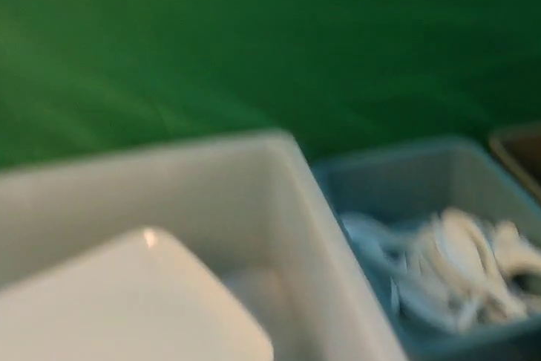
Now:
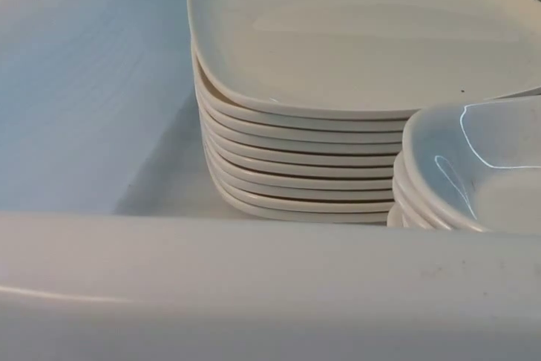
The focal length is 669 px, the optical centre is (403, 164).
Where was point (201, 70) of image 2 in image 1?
out of view
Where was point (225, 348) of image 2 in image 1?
out of view
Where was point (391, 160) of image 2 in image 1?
out of view
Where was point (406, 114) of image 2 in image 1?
out of view
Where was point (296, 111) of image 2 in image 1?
out of view
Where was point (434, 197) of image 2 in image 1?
out of view
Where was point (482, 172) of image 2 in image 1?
out of view
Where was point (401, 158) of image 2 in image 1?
out of view
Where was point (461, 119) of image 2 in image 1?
out of view
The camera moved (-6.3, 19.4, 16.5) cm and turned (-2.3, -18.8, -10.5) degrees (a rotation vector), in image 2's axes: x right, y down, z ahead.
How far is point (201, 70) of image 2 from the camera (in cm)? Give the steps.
Same point in image 1: out of view, so can't triangulate
Depth by eye ≈ 40.1 cm
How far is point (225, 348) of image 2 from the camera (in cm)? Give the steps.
Same point in image 1: out of view, so can't triangulate
Depth by eye ≈ 13.7 cm
